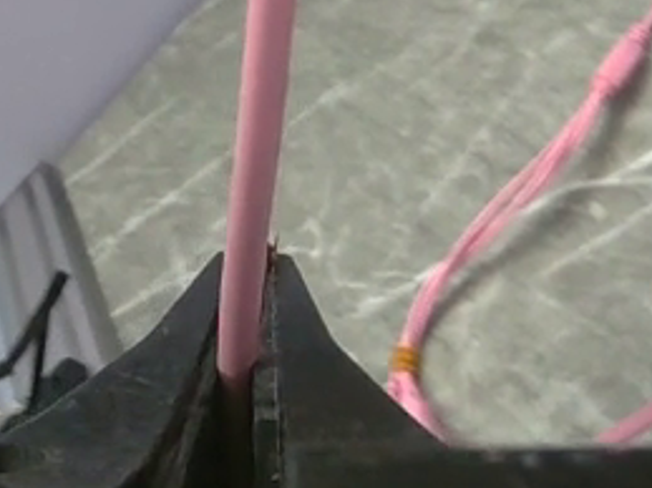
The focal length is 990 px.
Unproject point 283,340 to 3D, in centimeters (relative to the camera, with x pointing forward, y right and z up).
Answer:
(10.9, -0.5, -1.0)

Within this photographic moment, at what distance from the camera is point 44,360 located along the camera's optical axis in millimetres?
528

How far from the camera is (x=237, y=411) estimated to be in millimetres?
109

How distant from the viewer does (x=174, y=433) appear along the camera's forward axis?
3.37 inches

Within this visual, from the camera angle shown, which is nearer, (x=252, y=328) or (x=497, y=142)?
(x=252, y=328)

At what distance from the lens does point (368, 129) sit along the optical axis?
1.568 ft

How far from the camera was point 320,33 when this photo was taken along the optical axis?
54.1 cm

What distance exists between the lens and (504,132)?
1.374 ft

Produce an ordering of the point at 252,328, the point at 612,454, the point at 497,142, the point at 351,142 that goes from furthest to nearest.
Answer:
the point at 351,142 > the point at 497,142 > the point at 252,328 > the point at 612,454

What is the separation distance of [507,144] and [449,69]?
0.208 feet

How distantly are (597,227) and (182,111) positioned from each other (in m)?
0.307

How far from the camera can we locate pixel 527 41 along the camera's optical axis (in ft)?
1.425

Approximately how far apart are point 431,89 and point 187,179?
0.165 meters

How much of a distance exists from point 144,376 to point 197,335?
1.3 cm

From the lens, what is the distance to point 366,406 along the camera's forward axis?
9.0 centimetres

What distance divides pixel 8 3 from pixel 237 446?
566 mm

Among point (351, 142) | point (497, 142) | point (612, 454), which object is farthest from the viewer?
point (351, 142)

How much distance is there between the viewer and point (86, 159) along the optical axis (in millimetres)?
651

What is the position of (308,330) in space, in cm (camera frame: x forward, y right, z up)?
(11.2, -0.2, -1.0)

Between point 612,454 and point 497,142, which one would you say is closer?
point 612,454

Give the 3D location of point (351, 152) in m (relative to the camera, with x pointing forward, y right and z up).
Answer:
(0.480, 0.012, 0.045)

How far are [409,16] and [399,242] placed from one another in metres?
0.133
